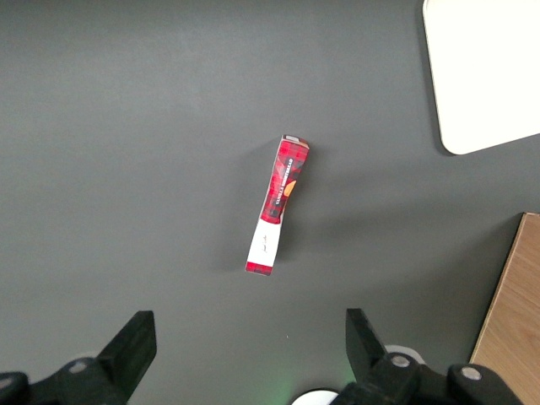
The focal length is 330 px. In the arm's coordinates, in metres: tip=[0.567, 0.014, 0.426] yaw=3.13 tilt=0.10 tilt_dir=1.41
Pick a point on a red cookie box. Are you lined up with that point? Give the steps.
Red cookie box: pixel (278, 204)
Spot straight below the gripper: (267, 172)
Offset right in the picture ≈ 0.018 m
Offset up in the picture ≈ -0.030 m
Picture right, in the arm's axes = (cos(yaw), sin(yaw)) = (cos(3.13), sin(3.13)) = (-1.000, 0.012)
Picture up, in the arm's axes = (-sin(yaw), cos(yaw)) = (-0.012, -1.000)
Move = offset right * picture right + offset up * picture up = 0.018 * (-1.000, 0.012) + (-0.030) * (-0.012, -1.000) = (-0.018, 0.030) m
New position = tip + move = (0.567, 0.014) + (-0.018, 0.030) = (0.549, 0.044) m
Length of the move = sqrt((-0.018)^2 + 0.030^2) = 0.035 m
Lined up (within 0.02 m)? 0.035 >= 0.02, so no
